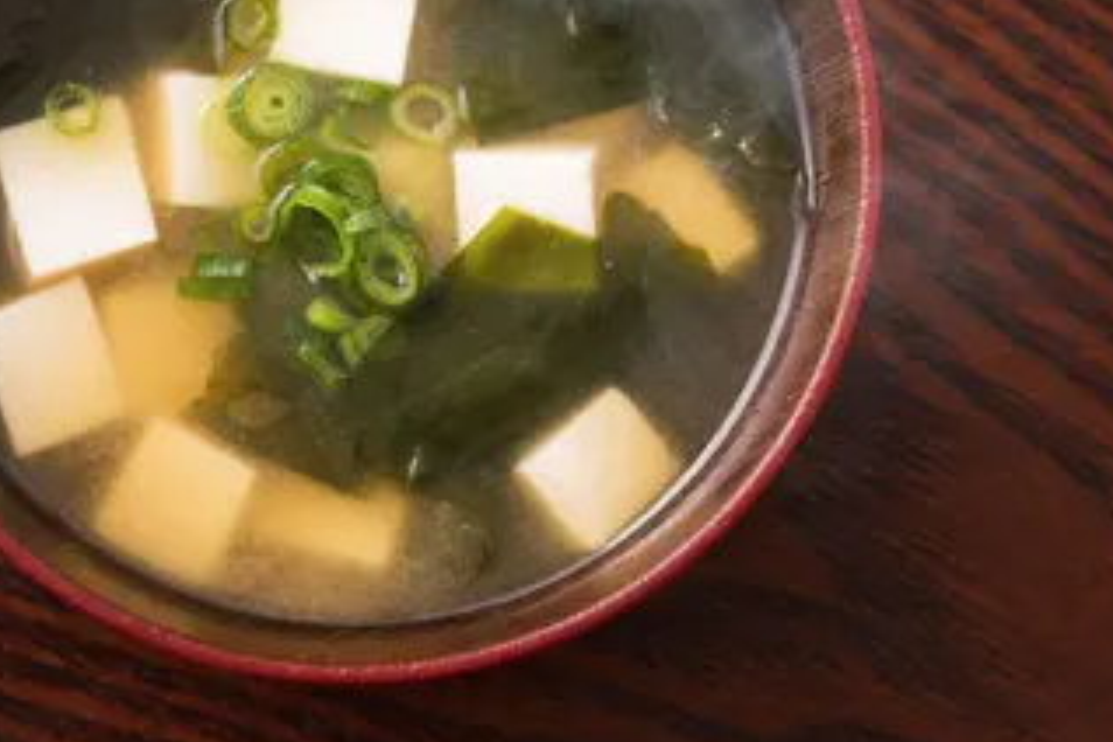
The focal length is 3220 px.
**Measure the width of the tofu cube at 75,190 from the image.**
1.5 cm

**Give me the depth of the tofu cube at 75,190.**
36.7 cm

